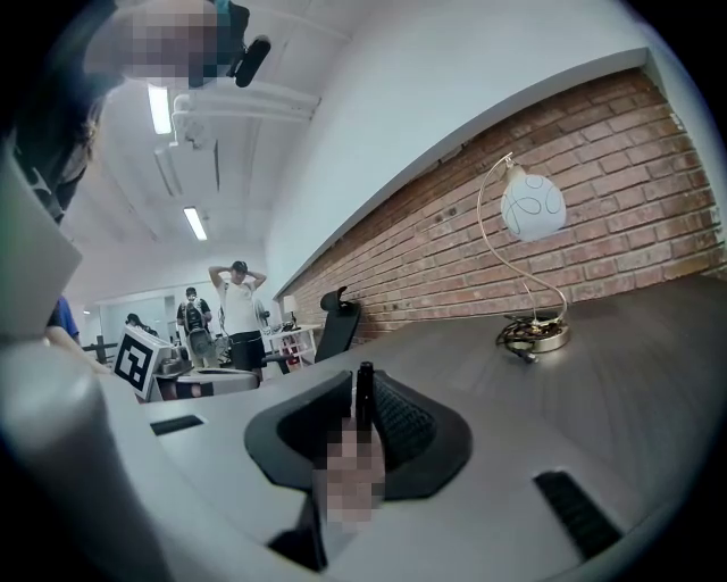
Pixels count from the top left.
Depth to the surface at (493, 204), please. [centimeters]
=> 51.2 centimeters.
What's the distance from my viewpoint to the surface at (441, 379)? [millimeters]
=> Maybe 292 millimeters.
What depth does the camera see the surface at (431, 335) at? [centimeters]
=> Around 57.0 centimeters.
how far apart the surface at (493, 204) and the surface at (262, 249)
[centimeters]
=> About 488.8 centimeters apart.
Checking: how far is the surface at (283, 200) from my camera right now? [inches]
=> The depth is 87.0 inches.
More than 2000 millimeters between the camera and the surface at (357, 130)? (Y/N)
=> N.
